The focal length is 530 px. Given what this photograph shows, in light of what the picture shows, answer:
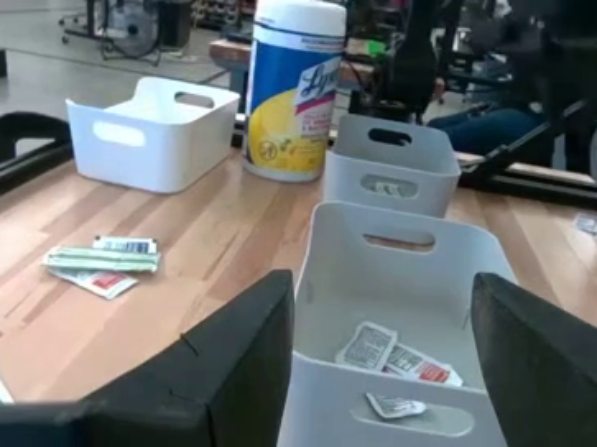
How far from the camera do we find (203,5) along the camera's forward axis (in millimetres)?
4492

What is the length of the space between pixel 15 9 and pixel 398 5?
5251 millimetres

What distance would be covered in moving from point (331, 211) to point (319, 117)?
0.310 meters

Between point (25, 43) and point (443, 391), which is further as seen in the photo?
point (25, 43)

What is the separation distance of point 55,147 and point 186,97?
0.217 m

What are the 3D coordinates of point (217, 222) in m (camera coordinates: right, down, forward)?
(-0.083, -0.001, 0.572)

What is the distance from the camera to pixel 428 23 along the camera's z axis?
66.6 centimetres

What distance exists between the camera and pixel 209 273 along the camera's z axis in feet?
1.560

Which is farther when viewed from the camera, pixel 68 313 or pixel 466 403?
pixel 68 313

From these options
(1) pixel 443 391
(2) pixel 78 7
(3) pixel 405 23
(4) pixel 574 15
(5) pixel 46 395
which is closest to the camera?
(1) pixel 443 391

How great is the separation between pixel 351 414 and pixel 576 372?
21.0 centimetres

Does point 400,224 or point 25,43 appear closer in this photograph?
point 400,224

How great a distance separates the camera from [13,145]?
0.681 m

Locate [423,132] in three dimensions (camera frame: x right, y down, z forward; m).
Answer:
(0.172, -0.125, 0.713)

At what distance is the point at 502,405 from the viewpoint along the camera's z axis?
8.9 centimetres

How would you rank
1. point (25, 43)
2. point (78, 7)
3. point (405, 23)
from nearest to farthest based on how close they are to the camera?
point (405, 23) → point (25, 43) → point (78, 7)

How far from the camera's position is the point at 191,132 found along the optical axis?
626 millimetres

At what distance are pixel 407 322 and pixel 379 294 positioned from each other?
34 millimetres

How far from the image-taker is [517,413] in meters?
0.085

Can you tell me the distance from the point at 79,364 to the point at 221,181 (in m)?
0.359

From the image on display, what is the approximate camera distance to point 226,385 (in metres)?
0.064

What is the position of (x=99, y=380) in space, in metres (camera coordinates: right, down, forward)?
(-0.122, 0.097, 0.343)

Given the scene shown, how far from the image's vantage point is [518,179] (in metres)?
0.783
